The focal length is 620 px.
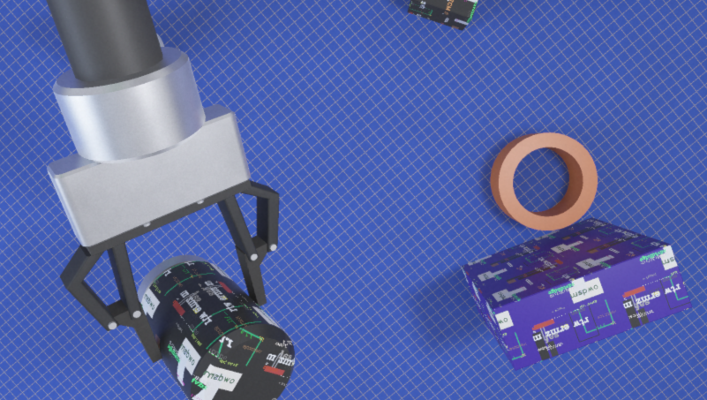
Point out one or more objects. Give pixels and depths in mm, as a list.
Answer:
- box [574, 289]: 542 mm
- jar [215, 337]: 370 mm

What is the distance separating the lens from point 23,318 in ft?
2.50

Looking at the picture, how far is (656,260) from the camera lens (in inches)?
21.16

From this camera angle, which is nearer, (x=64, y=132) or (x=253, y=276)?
(x=253, y=276)

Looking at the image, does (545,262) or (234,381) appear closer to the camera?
(234,381)

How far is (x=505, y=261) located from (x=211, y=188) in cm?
40.2

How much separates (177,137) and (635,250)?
0.42 metres

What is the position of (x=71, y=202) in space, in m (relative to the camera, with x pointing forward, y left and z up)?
(0.333, 0.151, -0.001)

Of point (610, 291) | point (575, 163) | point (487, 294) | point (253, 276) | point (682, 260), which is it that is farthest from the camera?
point (682, 260)

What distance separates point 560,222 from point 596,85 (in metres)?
0.17

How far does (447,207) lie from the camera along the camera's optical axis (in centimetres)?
73.3

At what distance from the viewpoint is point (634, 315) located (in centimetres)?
54.2

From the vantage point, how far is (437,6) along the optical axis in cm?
64.4

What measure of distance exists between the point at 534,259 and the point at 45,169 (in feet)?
1.87

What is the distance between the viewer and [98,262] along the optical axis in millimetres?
752

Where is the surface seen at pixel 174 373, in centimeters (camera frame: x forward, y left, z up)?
(39.0, 11.2, -10.8)

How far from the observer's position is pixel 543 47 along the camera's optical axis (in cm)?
71.3

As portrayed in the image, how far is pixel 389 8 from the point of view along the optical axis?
28.13 inches
